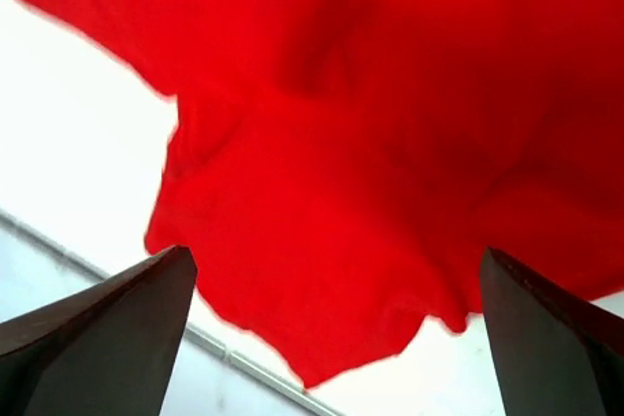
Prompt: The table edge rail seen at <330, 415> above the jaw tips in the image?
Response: no

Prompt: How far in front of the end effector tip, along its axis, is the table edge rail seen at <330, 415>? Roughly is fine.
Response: 0.04 m

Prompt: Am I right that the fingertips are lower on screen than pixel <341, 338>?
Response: no

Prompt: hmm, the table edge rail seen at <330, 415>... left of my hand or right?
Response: left

